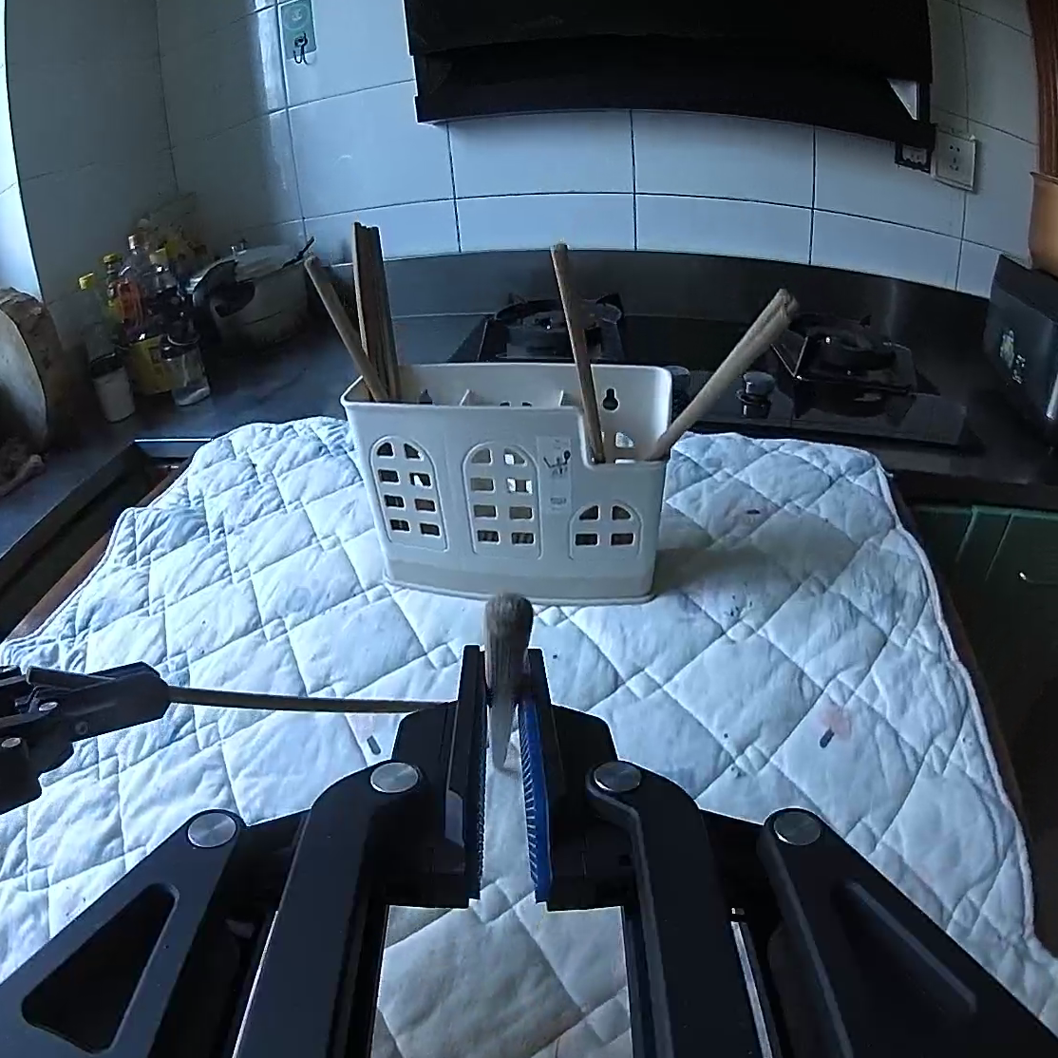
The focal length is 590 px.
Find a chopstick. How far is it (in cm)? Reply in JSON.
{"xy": [778, 311], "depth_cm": 22.8}
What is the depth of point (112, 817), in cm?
25.8
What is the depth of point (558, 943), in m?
0.208
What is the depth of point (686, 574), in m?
0.400
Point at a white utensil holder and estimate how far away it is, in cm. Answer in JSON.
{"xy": [487, 492], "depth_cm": 35.0}
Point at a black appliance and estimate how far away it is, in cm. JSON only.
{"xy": [836, 376], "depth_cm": 69.1}
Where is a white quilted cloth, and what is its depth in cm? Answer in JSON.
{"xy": [788, 663], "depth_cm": 32.2}
